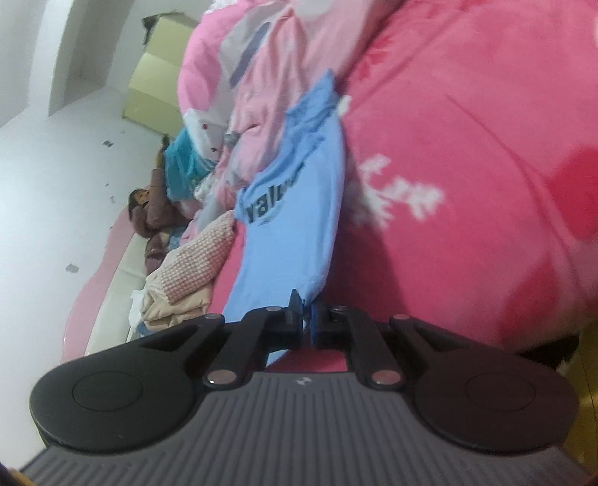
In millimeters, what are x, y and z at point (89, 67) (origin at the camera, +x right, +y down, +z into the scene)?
(-2454, -1853, 2070)

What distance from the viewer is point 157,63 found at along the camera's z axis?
184.0 centimetres

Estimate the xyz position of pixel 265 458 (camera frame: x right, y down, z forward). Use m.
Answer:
(-0.007, 0.040, 0.036)

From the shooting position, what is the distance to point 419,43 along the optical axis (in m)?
0.292

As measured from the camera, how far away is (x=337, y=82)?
1.666 feet

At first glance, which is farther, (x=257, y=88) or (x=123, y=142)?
(x=123, y=142)

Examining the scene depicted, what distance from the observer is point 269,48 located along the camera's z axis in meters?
0.570

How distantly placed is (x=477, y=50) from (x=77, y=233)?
1.956 meters

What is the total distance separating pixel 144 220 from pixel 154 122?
4.406ft

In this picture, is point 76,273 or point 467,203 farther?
point 76,273

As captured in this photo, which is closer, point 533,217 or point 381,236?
point 533,217

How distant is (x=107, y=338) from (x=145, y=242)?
651 mm

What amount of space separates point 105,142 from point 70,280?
1.341 metres

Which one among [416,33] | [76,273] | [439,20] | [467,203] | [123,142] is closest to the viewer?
[467,203]

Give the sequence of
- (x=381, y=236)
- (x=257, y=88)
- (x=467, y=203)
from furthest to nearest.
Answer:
(x=257, y=88)
(x=381, y=236)
(x=467, y=203)

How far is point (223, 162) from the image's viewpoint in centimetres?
95.3

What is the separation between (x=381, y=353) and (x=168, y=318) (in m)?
0.821

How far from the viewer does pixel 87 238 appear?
1350 mm

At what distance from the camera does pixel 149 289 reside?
79.2 cm

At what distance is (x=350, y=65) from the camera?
479 mm

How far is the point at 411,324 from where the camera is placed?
0.081 metres

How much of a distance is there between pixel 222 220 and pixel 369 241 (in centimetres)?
65.9

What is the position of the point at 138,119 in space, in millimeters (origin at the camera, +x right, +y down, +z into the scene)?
(-1591, -1052, 2190)
